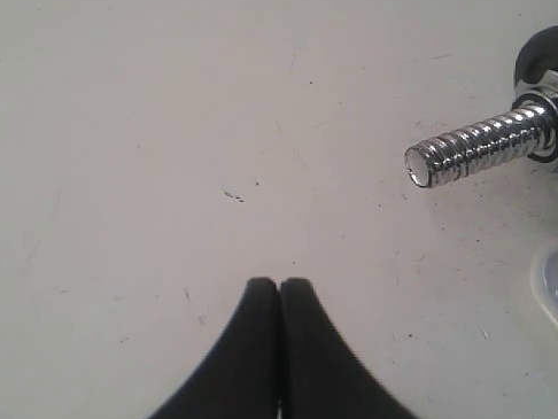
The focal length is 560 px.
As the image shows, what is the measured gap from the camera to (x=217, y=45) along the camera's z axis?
1.421 ft

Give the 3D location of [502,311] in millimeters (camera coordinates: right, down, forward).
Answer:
(100, 45, 261)

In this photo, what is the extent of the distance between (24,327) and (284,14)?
32.1 centimetres

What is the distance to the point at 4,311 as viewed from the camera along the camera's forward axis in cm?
27.0

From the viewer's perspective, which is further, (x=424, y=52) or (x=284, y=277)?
(x=424, y=52)

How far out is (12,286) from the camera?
0.280m

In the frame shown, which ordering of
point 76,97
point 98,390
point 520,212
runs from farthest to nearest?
1. point 76,97
2. point 520,212
3. point 98,390

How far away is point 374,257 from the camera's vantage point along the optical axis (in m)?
0.283

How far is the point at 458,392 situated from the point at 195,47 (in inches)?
12.22

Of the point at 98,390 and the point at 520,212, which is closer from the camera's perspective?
the point at 98,390

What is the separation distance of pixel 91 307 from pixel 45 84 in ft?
0.679

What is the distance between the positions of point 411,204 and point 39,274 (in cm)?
19.5

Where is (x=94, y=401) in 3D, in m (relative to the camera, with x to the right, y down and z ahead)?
(-0.076, 0.078, 0.240)

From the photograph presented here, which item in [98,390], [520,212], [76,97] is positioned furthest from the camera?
[76,97]

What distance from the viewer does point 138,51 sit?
0.431m

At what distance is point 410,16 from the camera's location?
45.3 centimetres

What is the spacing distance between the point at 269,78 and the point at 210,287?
0.595ft

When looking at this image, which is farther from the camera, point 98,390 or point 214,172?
point 214,172

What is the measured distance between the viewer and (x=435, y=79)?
38.6 cm

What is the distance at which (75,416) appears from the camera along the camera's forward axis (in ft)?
0.774

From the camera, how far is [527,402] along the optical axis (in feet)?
0.766

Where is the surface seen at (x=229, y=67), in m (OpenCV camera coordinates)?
(-0.037, -0.105, 0.409)

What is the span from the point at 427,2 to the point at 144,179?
0.963 feet
